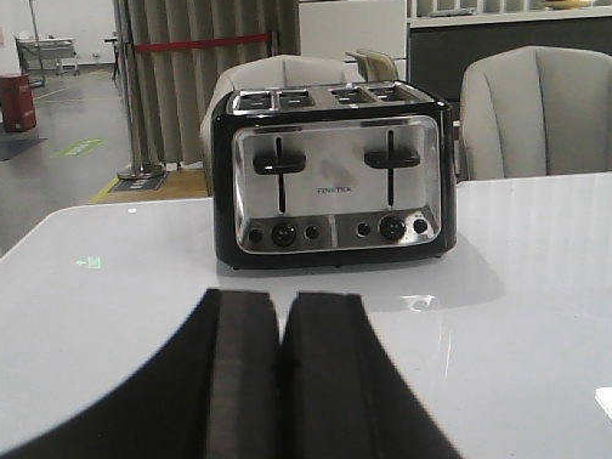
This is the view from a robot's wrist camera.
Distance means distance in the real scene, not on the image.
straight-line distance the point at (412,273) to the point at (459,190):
31.7 cm
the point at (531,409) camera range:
42.5 cm
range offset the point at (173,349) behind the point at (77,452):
2.7 cm
